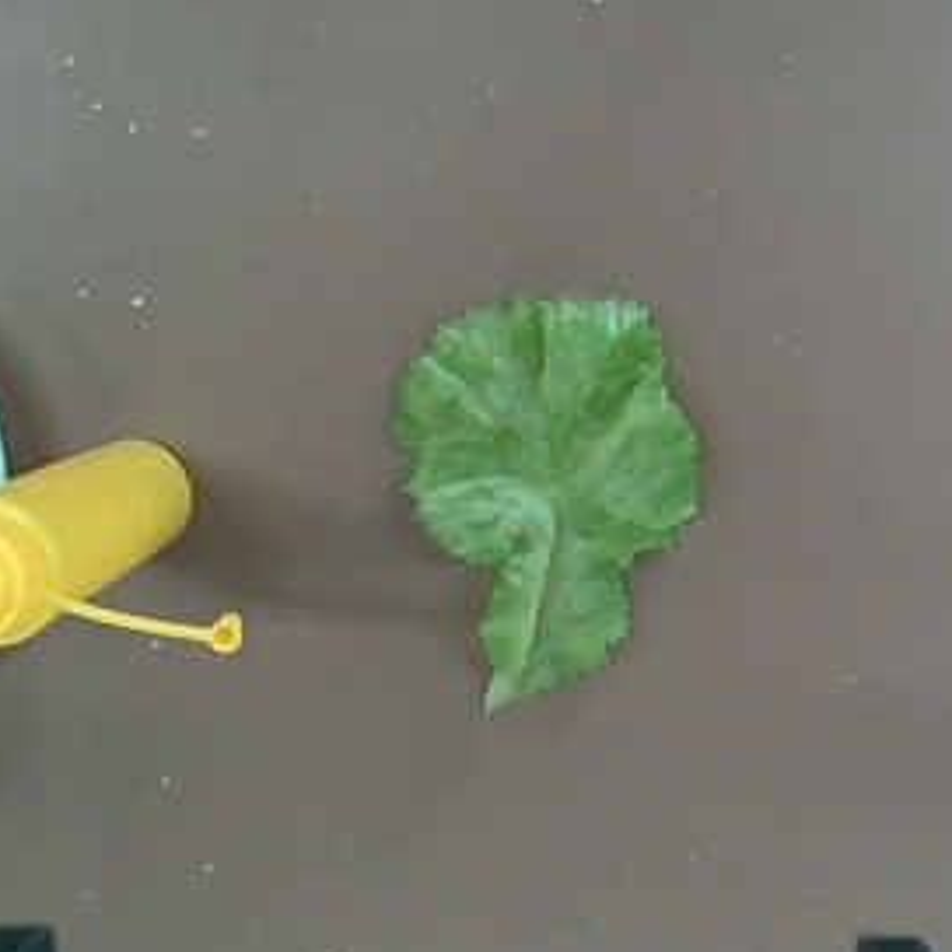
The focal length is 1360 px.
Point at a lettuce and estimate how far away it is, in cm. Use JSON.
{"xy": [544, 435], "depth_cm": 53.7}
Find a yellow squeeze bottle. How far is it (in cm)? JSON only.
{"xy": [8, 558], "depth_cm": 40.6}
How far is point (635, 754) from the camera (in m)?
0.569
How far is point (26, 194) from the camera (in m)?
0.536
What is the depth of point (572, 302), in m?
0.535
